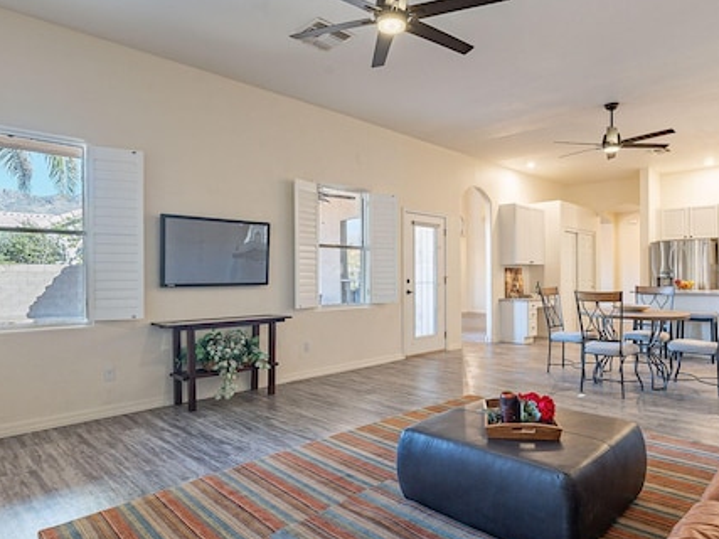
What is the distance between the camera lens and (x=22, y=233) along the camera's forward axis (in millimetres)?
3918

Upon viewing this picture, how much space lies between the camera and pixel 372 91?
519 cm

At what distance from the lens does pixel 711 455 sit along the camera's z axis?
2952 mm

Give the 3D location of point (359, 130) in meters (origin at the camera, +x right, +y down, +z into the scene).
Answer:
(0.02, -1.72, 6.21)

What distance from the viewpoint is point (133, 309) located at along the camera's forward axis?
426cm

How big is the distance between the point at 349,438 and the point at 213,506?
1140 mm

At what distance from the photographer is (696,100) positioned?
203 inches

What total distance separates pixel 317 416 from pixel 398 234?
316 cm

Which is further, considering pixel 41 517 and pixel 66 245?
pixel 66 245

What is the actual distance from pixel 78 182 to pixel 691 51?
5198mm

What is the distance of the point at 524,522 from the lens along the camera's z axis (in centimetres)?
197

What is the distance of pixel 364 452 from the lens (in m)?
3.21

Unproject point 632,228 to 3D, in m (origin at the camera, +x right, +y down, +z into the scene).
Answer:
(5.96, -0.90, 10.45)

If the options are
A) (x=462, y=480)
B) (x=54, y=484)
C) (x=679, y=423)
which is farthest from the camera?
(x=679, y=423)

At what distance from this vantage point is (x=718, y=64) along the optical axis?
4.29 metres

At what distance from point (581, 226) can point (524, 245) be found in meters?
1.90

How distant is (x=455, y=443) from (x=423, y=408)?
1965 mm

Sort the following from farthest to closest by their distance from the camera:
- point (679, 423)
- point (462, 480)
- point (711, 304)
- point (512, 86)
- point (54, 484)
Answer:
point (711, 304)
point (512, 86)
point (679, 423)
point (54, 484)
point (462, 480)

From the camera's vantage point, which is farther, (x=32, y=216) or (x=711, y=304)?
(x=711, y=304)

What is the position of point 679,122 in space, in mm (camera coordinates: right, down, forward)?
(3965, -1821, 5897)

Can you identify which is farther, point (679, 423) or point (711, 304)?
point (711, 304)

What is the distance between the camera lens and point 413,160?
22.7 ft

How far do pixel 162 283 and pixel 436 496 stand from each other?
318cm
